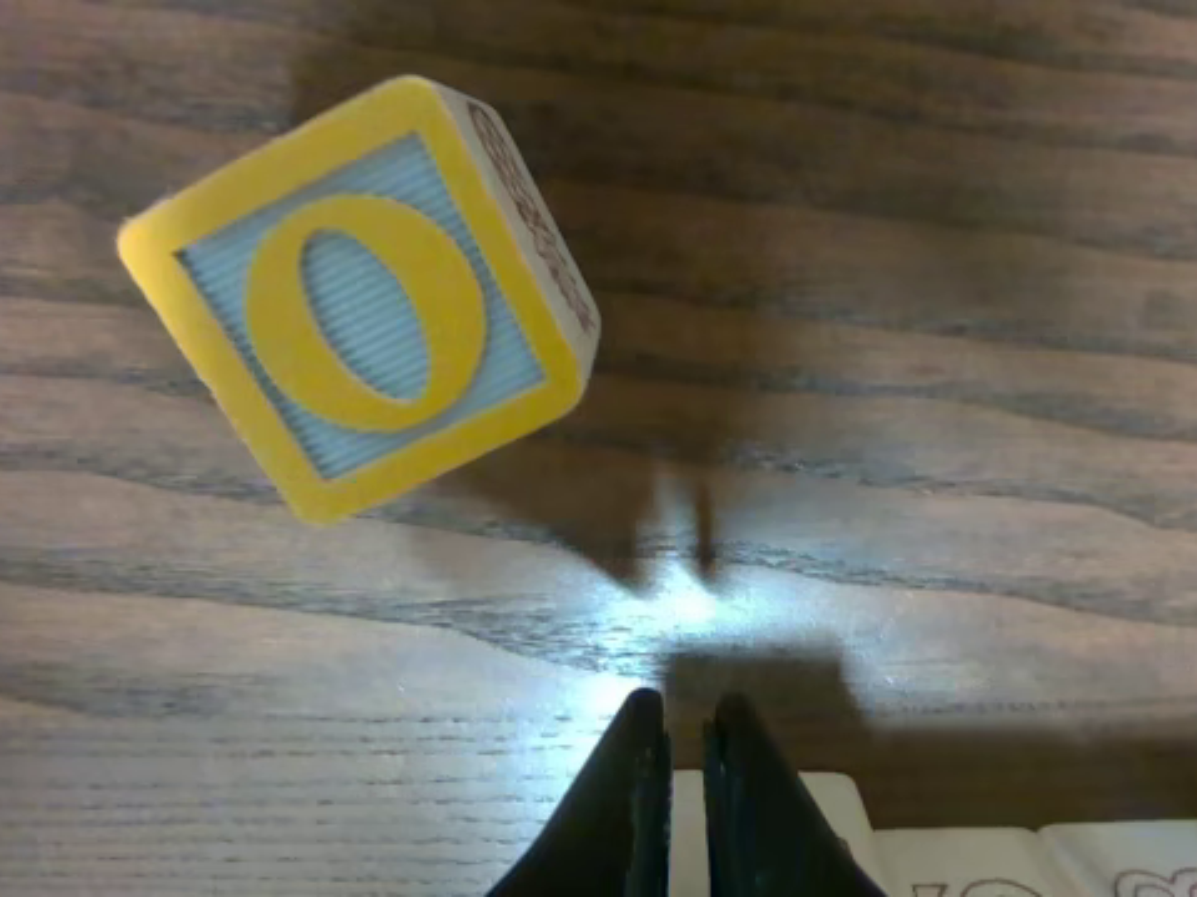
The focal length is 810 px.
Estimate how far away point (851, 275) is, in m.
0.098
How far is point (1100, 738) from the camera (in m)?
0.123
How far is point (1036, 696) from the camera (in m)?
0.120
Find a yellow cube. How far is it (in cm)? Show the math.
Pixel: (357, 275)
Endpoints: (284, 137), (458, 465)
Span in pixels = √((458 - 284)² + (465 - 137)²) = 371 px
Physical span ≈ 3.0 cm
Depth = focal length × physical span / span in pixels = 810 × 3.0 / 371 = 6.5 cm
